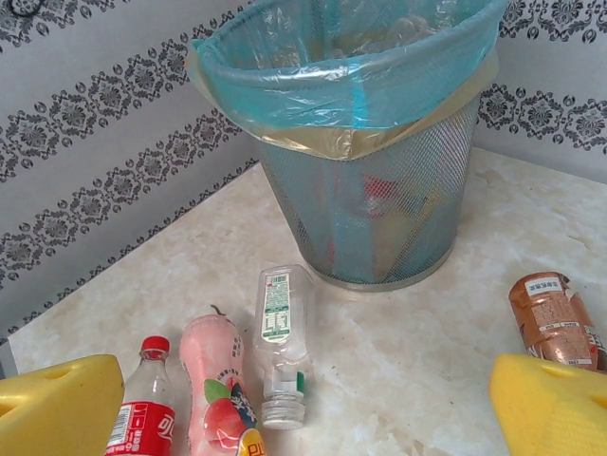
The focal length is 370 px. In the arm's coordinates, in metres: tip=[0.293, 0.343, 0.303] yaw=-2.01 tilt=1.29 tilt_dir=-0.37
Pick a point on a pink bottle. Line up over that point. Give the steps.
Pink bottle: at (216, 381)
Going straight down, the gripper lands: below the picture
Error right in the picture ≈ -0.137 m
Error up in the picture ≈ 0.117 m
Picture right, in the arm's axes = (cos(yaw), sin(yaw)) = (cos(-2.01), sin(-2.01)) = (-0.425, -0.905)
Picture up, in the arm's axes = (-sin(yaw), cos(yaw)) = (0.905, -0.425)
Move = error right × picture right + error up × picture up = -0.137 × (-0.425, -0.905) + 0.117 × (0.905, -0.425) = (0.164, 0.074) m
Target = tip + move = (0.293, 0.343) + (0.164, 0.074) = (0.457, 0.417) m
Length of the move = √(0.164² + 0.074²) = 0.180 m
Lined up before the move (within 0.02 m)? 0.180 ≥ 0.02, so no
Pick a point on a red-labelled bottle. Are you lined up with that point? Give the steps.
Red-labelled bottle: at (141, 409)
Going straight down, the gripper lands: below the picture
Error right in the picture ≈ -0.210 m
Error up in the picture ≈ 0.099 m
Picture right, in the arm's axes = (cos(yaw), sin(yaw)) = (cos(-2.01), sin(-2.01)) = (-0.425, -0.905)
Picture up, in the arm's axes = (-sin(yaw), cos(yaw)) = (0.905, -0.425)
Move = error right × picture right + error up × picture up = -0.210 × (-0.425, -0.905) + 0.099 × (0.905, -0.425) = (0.179, 0.148) m
Target = tip + move = (0.293, 0.343) + (0.179, 0.148) = (0.472, 0.491) m
Length of the move = √(0.179² + 0.148²) = 0.232 m
Lined up (within 0.02 m)? 0.232 ≥ 0.02, so no
